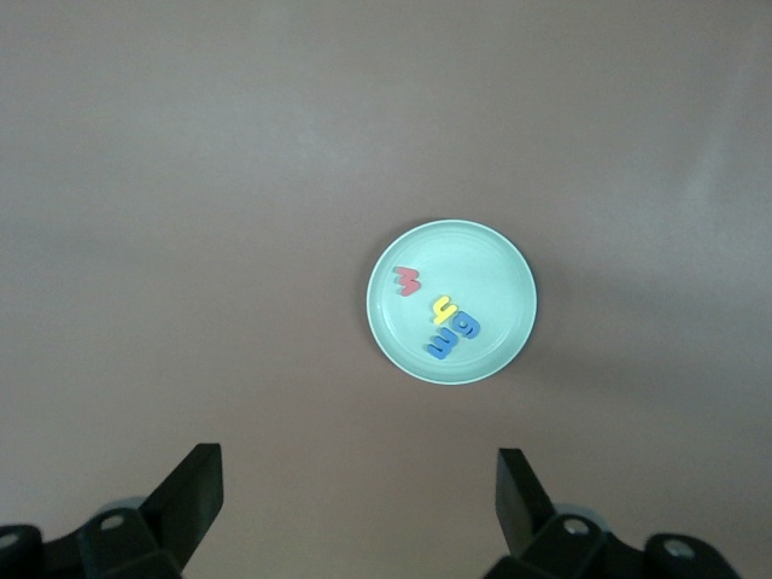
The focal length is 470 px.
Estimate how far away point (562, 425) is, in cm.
60.0
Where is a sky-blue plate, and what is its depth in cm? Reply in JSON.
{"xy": [465, 262], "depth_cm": 56.5}
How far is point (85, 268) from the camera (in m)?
0.601
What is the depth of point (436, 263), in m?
0.567
